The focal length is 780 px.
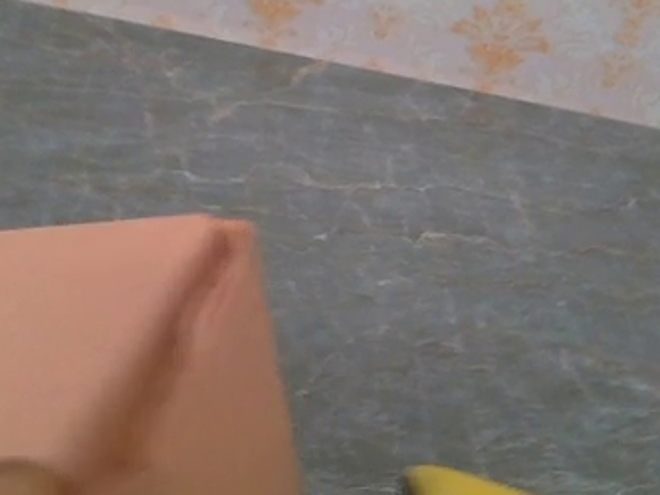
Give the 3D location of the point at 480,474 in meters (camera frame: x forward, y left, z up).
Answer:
(0.281, -0.053, -0.081)

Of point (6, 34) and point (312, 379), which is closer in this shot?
point (312, 379)

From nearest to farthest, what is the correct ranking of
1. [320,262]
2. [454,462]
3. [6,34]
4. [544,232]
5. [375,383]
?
[454,462] < [375,383] < [320,262] < [544,232] < [6,34]

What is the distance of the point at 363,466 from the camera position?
276mm

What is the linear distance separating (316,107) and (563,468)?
245 millimetres

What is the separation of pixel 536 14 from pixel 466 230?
162mm

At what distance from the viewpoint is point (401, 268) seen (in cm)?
35.6

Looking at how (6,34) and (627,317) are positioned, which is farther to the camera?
(6,34)

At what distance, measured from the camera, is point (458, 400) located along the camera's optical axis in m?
0.304

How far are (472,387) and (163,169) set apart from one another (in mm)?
184

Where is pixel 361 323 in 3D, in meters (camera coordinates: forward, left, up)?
(0.326, -0.013, -0.032)

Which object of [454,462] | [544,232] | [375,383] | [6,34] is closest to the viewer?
[454,462]

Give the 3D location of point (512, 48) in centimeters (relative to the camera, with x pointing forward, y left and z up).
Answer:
(47.5, -11.2, 12.3)

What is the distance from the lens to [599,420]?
307 mm

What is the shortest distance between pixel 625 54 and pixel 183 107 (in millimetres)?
266

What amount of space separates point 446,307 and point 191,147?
158 mm

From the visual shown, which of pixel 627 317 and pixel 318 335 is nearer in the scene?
pixel 318 335

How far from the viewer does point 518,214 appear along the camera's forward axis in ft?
1.308

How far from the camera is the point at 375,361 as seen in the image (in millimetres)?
313

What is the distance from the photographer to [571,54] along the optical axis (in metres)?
0.471

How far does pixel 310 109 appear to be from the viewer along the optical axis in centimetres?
44.4

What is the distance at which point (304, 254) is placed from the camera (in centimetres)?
35.3

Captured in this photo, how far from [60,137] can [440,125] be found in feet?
0.698
